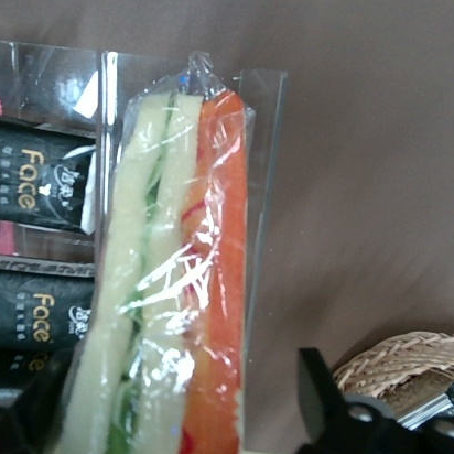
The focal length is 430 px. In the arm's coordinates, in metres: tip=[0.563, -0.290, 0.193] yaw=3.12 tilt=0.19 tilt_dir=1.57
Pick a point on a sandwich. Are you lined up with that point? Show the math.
Sandwich: at (163, 309)
Where the gripper would land: (192, 356)
Error right in the image ~ -0.007 m
Error up in the image ~ 0.031 m
Image right, in the arm's axes = (cos(yaw), sin(yaw)) = (cos(3.12), sin(3.12)) = (-1.000, 0.022)
Image up, in the arm's axes = (-sin(yaw), cos(yaw)) = (-0.022, -1.000)
Move = error right * image right + error up * image up = -0.007 * (-1.000, 0.022) + 0.031 * (-0.022, -1.000) = (0.006, -0.031) m
Goal = tip + move = (0.563, -0.290) + (0.006, -0.031) = (0.569, -0.321) m
Length of the move = sqrt(0.006**2 + (-0.031)**2) = 0.032 m
Lined up (within 0.02 m)? 0.032 >= 0.02, so no
